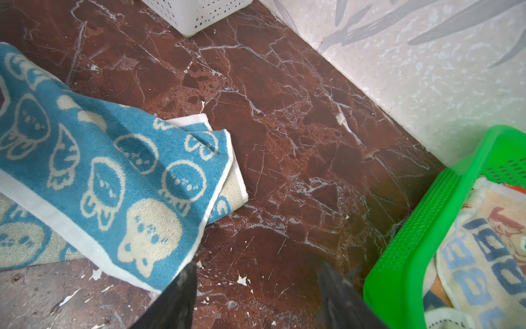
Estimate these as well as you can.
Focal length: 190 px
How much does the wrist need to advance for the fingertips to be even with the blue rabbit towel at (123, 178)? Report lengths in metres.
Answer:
0.101 metres along the approach axis.
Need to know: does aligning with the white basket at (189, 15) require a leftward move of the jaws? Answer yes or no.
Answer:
Yes.
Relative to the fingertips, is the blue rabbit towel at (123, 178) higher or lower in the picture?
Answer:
The blue rabbit towel at (123, 178) is higher in the picture.
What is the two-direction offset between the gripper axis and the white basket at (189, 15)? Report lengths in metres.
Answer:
The gripper should go 0.098 metres left and 0.152 metres up.
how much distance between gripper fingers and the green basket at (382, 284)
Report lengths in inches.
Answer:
Close to 7.2 inches.
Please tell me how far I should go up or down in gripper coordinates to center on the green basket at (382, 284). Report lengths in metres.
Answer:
You'd move 0.108 metres down.
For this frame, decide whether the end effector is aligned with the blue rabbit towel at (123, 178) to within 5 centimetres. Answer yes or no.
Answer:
No.
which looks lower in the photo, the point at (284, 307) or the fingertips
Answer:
The point at (284, 307) is lower in the photo.
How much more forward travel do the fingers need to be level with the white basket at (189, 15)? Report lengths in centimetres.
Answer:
About 28.6 centimetres.
